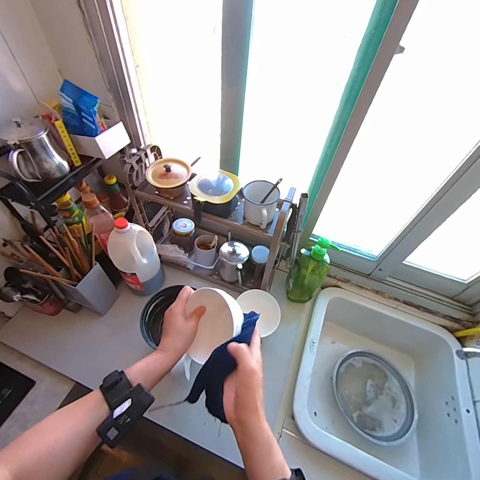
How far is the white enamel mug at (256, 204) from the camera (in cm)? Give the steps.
Edges: (261, 180), (261, 229)
Physical size: about 11.7 cm
Size in pixels = 229 - 180 = 49 px
Focal length: about 250 px
Distance = focal length * physical size / size in pixels = 250 * 11.7 / 49 = 59.7 cm
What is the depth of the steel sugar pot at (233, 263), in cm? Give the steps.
Edges: (233, 240), (233, 283)
Physical size: about 14.0 cm
Size in pixels = 283 - 240 = 43 px
Distance = focal length * physical size / size in pixels = 250 * 14.0 / 43 = 81.4 cm
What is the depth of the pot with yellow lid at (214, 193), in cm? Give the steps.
Edges: (220, 169), (220, 217)
Physical size: about 12.1 cm
Size in pixels = 217 - 169 = 48 px
Distance = focal length * physical size / size in pixels = 250 * 12.1 / 48 = 63.0 cm
